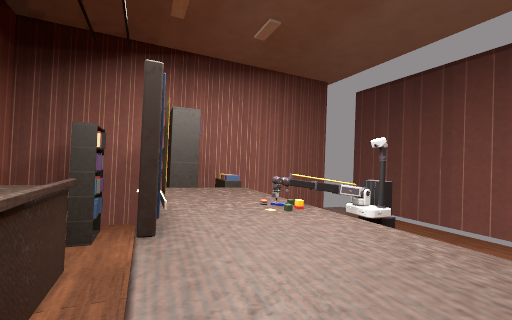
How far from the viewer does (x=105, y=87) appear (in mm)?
5169

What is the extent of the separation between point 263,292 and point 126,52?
6.063m

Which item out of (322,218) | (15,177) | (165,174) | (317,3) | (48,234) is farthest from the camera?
(15,177)

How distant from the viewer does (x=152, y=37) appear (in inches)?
206.61

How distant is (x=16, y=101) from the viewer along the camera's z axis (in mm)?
4584

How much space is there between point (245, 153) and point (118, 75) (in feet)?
10.956

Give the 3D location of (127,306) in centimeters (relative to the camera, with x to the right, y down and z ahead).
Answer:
(-31.2, 35.6, 60.1)

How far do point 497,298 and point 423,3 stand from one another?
15.256 ft

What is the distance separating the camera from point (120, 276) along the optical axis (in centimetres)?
294.1

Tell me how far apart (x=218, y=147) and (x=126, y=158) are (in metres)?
2.057

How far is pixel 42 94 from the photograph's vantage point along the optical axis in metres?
4.741

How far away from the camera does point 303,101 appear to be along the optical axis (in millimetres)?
7219

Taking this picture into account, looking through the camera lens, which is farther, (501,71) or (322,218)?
(501,71)

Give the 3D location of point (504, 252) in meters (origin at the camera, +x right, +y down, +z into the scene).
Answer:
(4.441, 1.653, 4.418)

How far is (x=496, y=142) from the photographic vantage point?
17.802 ft

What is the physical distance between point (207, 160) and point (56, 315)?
13.618 ft

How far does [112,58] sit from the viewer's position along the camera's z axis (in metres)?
5.221

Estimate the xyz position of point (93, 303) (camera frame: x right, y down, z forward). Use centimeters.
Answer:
(-156.1, 137.8, 237.4)

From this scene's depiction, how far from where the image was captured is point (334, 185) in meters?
2.316

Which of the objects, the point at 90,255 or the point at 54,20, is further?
the point at 54,20

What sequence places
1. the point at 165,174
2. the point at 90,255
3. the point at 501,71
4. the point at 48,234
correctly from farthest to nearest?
the point at 501,71, the point at 90,255, the point at 48,234, the point at 165,174

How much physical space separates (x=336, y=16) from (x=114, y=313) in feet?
16.777
